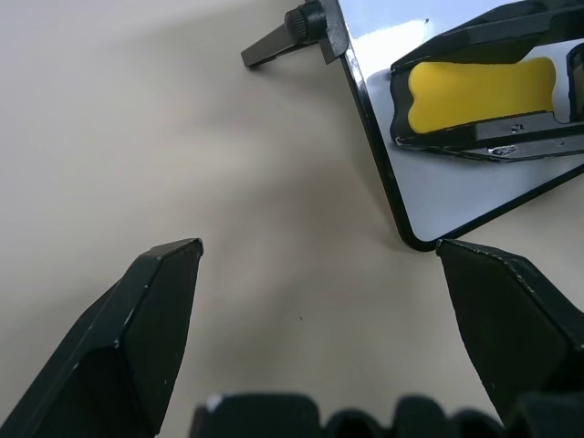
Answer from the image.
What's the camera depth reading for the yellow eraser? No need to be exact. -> 13 cm
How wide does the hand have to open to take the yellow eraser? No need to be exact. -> 2 cm
